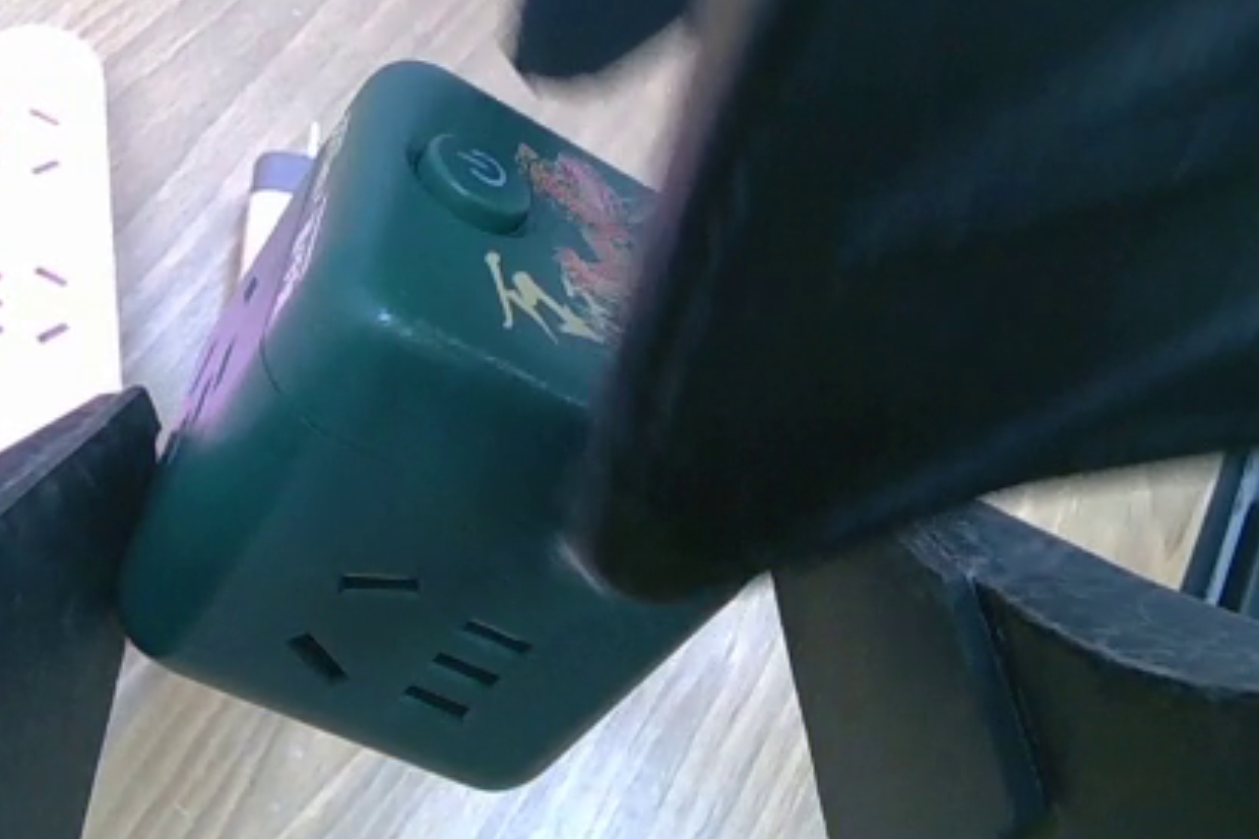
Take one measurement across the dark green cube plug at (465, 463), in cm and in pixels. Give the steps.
Physical size ≈ 7.2 cm
Opposite edges: (355, 739), (588, 158)
Apparent size = √((588 − 355)² + (739 − 158)²) = 626 px
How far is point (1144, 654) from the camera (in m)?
0.069
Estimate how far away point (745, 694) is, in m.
0.306
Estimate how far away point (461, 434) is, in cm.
11.0
